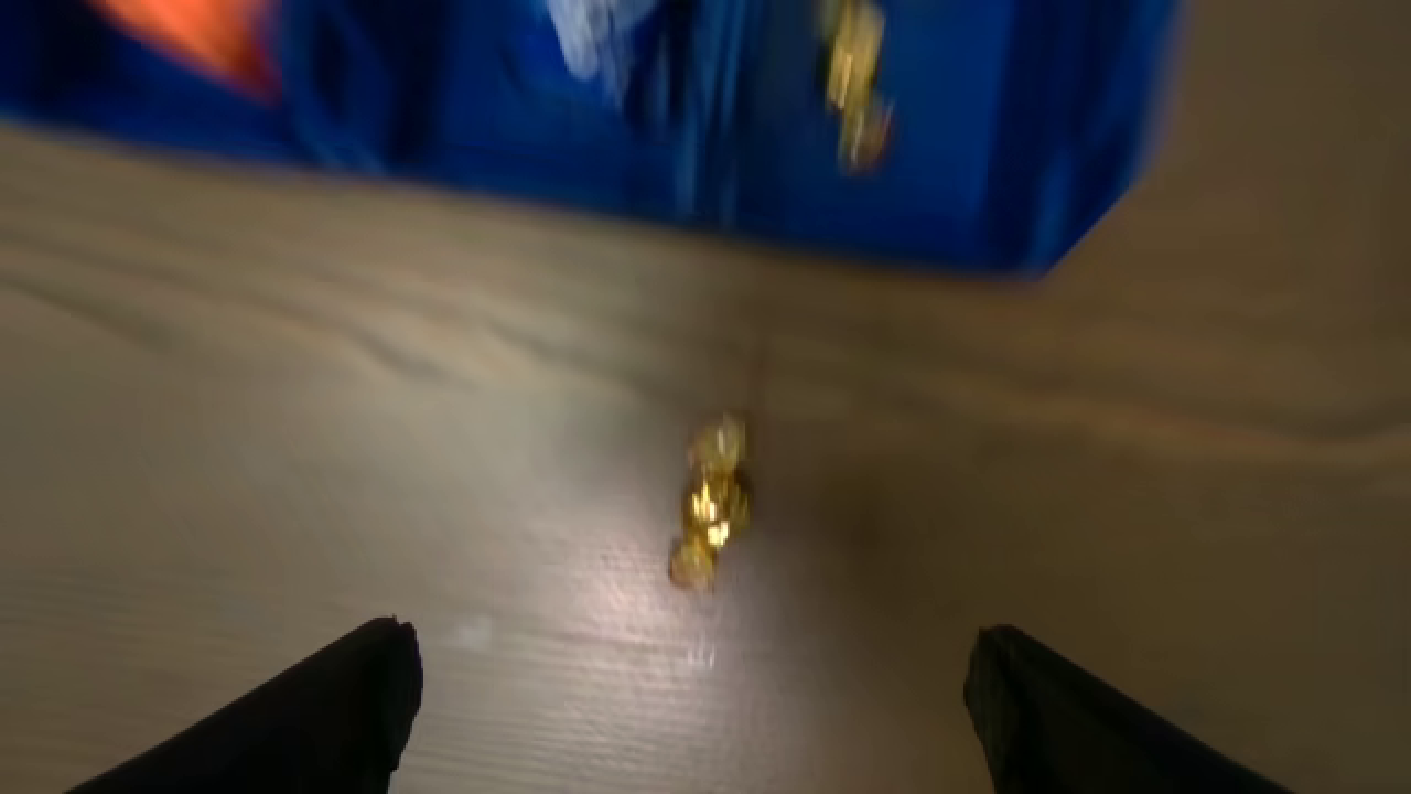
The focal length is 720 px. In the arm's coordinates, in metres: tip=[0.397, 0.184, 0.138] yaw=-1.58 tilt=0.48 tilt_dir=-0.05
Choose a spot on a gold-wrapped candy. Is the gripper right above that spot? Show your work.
Gold-wrapped candy: at (713, 506)
Where the gripper would land: (695, 484)
Offset right in the picture ≈ 0.006 m
Offset up in the picture ≈ -0.006 m
Picture right, in the arm's axes = (cos(yaw), sin(yaw)) = (cos(-1.58), sin(-1.58)) = (-0.009, -1.000)
Picture up, in the arm's axes = (-sin(yaw), cos(yaw)) = (1.000, -0.009)
Move = offset right × picture right + offset up × picture up = 0.006 × (-0.009, -1.000) + (-0.006) × (1.000, -0.009) = (-0.006, -0.006) m
Goal = tip + move = (0.397, 0.184) + (-0.006, -0.006) = (0.391, 0.178) m
Distance to move = √((-0.006)² + (-0.006)²) = 0.008 m
Lined up (within 0.02 m)? 0.008 < 0.02, so yes
